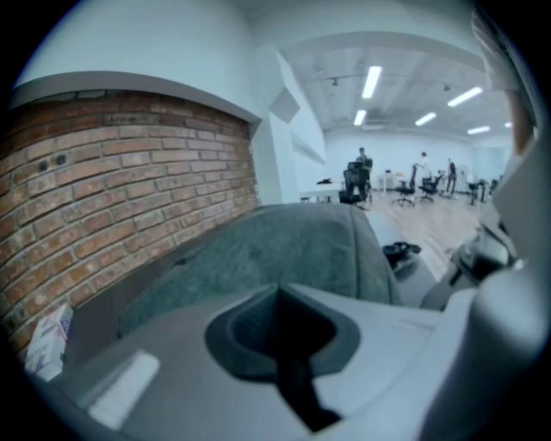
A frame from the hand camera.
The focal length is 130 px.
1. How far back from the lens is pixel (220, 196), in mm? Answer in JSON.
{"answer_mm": 693}
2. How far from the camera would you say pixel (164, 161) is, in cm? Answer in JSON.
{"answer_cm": 40.5}
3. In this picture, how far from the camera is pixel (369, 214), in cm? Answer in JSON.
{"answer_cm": 53.8}
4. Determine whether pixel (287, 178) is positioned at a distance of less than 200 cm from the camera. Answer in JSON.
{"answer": true}
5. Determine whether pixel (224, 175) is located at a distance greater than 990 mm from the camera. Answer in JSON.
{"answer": false}
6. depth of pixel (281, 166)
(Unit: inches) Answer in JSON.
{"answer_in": 38.0}
